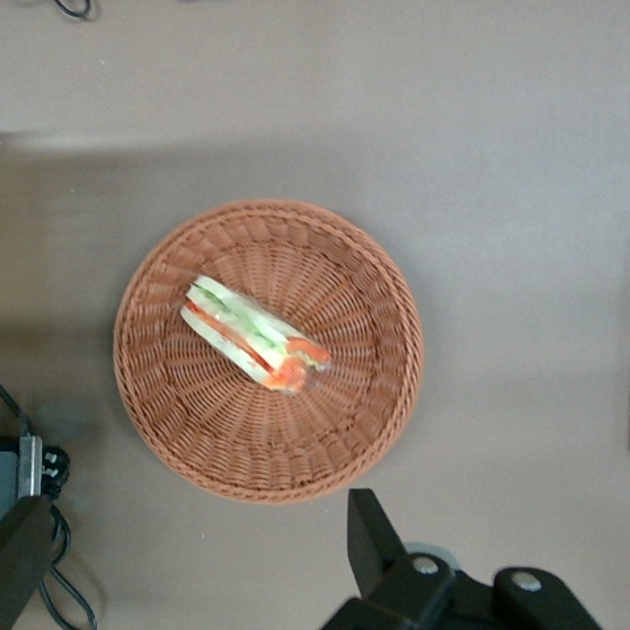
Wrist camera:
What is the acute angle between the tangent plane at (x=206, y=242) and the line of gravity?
32°

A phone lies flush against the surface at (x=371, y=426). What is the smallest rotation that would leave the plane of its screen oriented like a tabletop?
59°

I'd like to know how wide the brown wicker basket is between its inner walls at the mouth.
272 mm

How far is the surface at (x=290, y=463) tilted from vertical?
36°

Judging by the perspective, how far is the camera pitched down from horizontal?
83°

